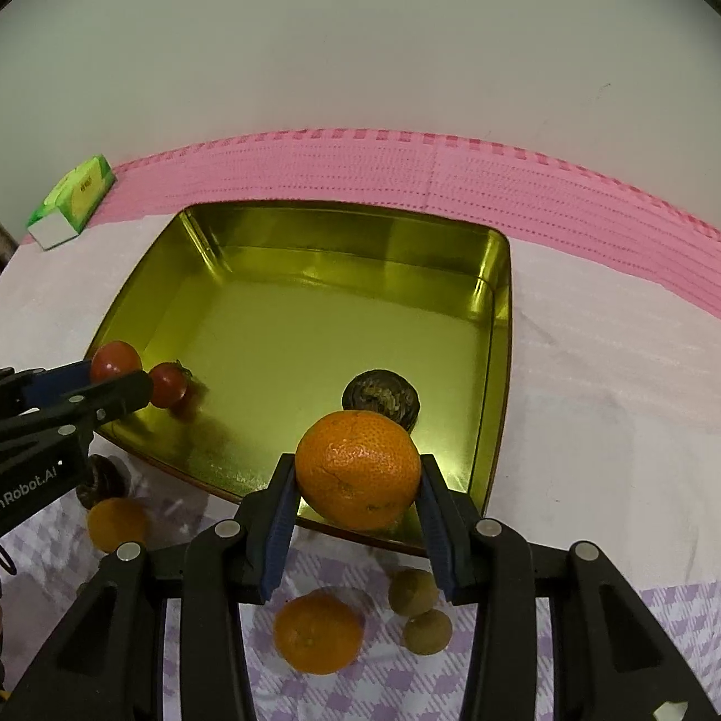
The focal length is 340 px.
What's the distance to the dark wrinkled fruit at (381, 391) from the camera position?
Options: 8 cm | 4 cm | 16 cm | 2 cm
16 cm
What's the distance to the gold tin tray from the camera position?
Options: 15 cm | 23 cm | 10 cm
23 cm
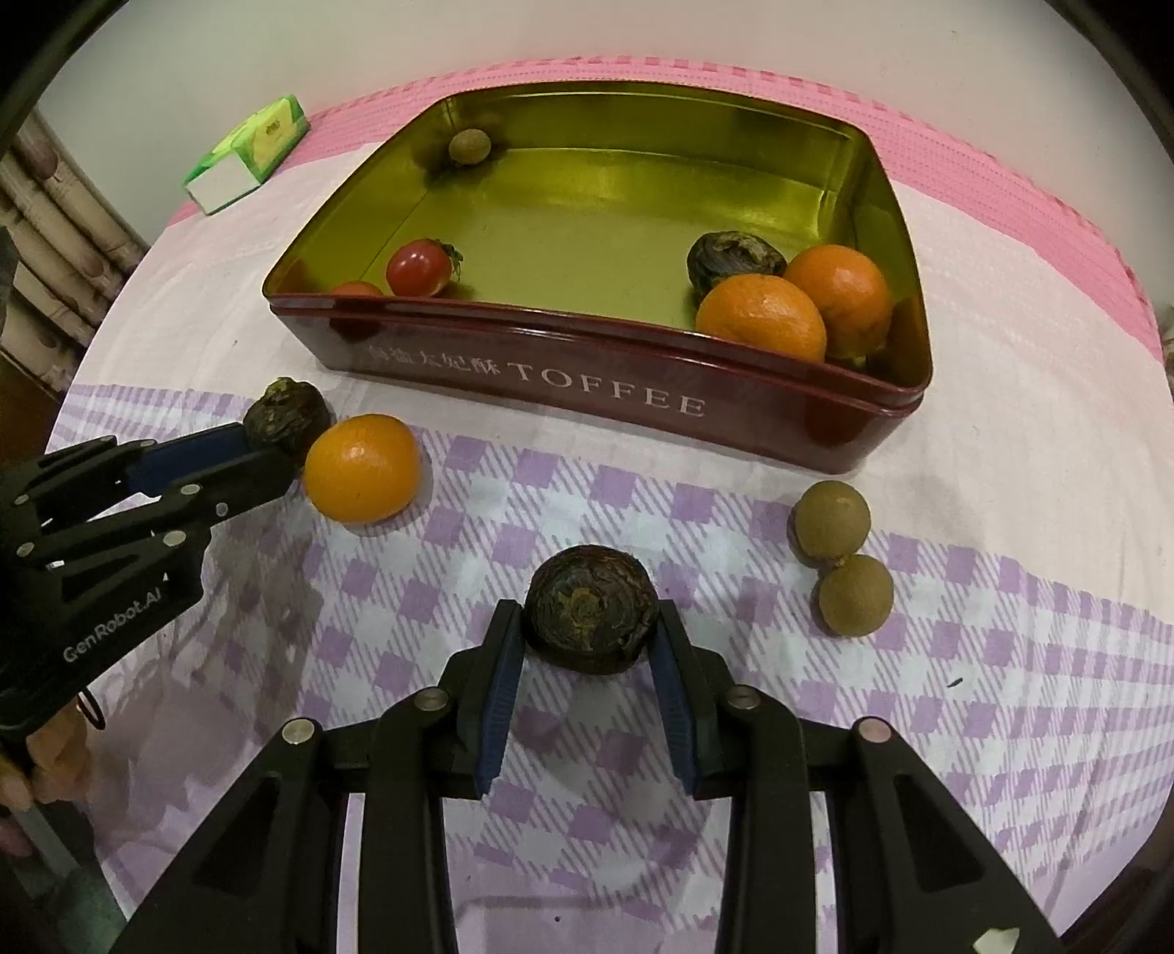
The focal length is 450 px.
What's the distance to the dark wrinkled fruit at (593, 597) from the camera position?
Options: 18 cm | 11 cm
11 cm
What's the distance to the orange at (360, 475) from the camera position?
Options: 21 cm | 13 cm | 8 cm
13 cm
